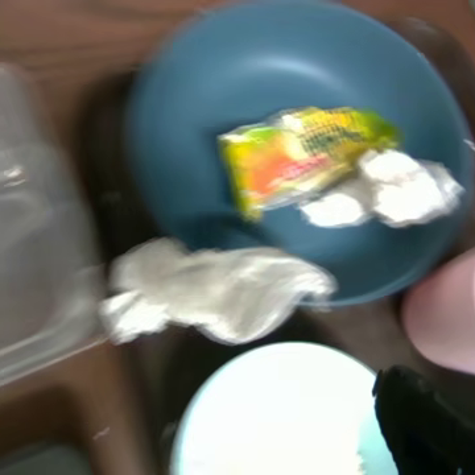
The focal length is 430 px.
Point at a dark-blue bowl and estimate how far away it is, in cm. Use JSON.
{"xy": [265, 58], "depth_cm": 30.2}
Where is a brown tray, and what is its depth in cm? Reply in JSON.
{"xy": [177, 358], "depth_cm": 26.0}
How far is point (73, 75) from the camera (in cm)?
31.3
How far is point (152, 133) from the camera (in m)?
0.286
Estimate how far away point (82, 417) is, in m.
0.250
